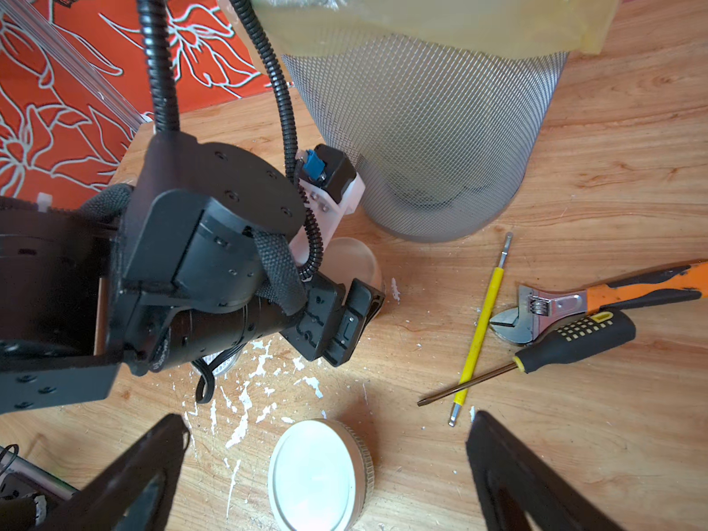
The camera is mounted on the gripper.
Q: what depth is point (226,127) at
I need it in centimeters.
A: Roughly 63.2 cm from the viewpoint.
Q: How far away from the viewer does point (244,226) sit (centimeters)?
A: It's roughly 11.4 cm from the lens.
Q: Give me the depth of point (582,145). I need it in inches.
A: The camera is 15.0 in from point (582,145).
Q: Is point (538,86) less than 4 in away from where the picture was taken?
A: nope
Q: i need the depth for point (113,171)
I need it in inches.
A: The depth is 29.4 in.
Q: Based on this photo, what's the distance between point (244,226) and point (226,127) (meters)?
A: Estimated: 0.634 m.
